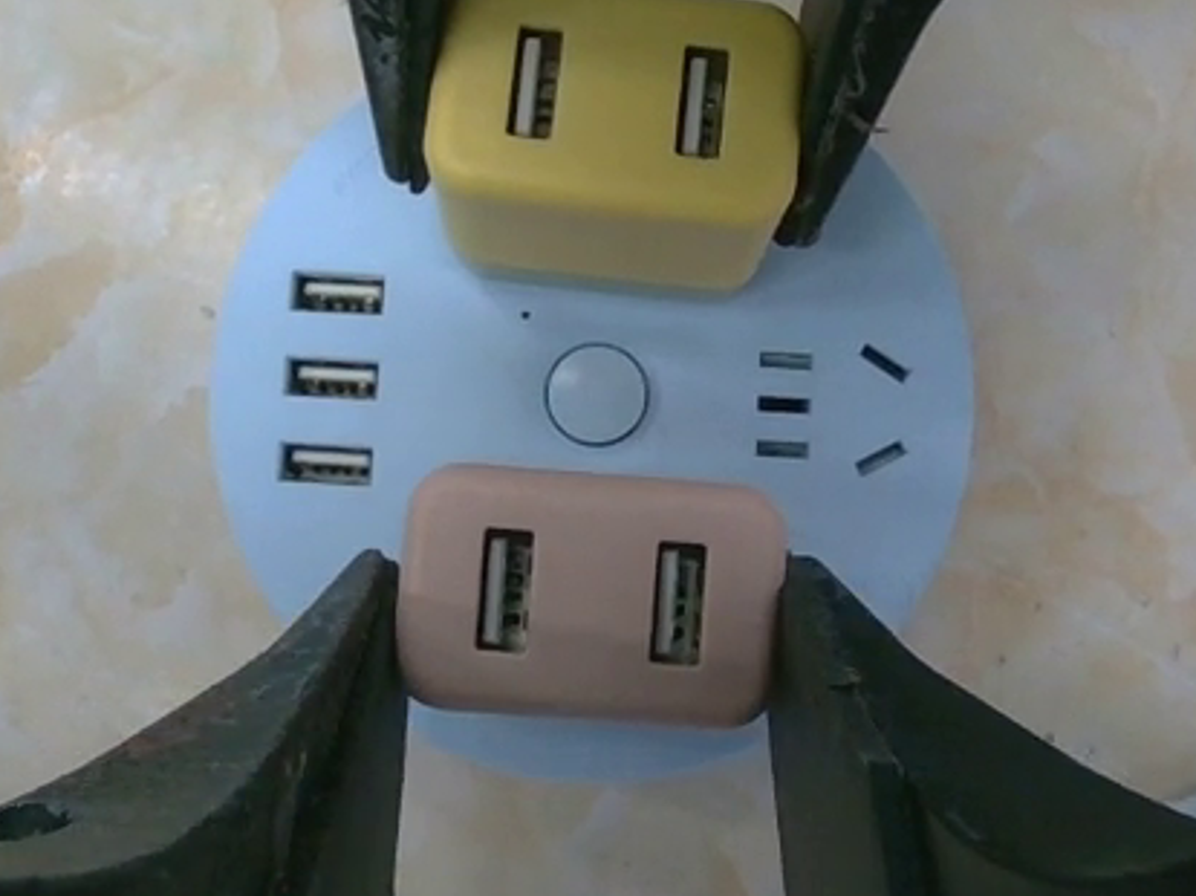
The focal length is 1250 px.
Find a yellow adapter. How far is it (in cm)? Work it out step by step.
Position in the image: (616, 88)
Edges: (427, 112), (795, 153)
Span in pixels = √((795 − 427)² + (153 − 112)²) = 370 px
Actual span ≈ 3.9 cm
Distance from the camera = focal length × actual span ÷ span in pixels = 1250 × 3.9 ÷ 370 = 13.2 cm
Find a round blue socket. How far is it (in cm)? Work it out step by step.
Position in the image: (787, 385)
Edges: (215, 362), (969, 373)
Span in pixels = √((969 − 215)² + (373 − 362)²) = 754 px
Actual span ≈ 10.6 cm
Distance from the camera = focal length × actual span ÷ span in pixels = 1250 × 10.6 ÷ 754 = 17.6 cm
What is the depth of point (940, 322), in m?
0.180
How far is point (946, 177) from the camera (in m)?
0.212
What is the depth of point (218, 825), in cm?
7.3
